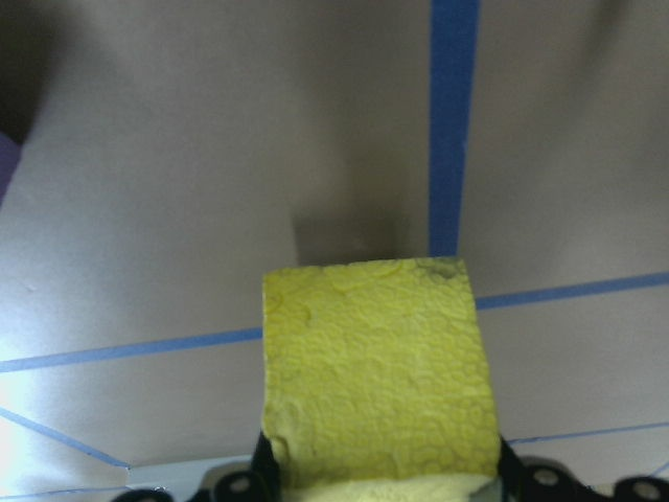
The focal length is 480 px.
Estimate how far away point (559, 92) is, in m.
0.127
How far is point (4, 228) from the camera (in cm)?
15.6
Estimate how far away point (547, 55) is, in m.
0.118
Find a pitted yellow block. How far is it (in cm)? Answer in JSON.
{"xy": [376, 373], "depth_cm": 12.7}
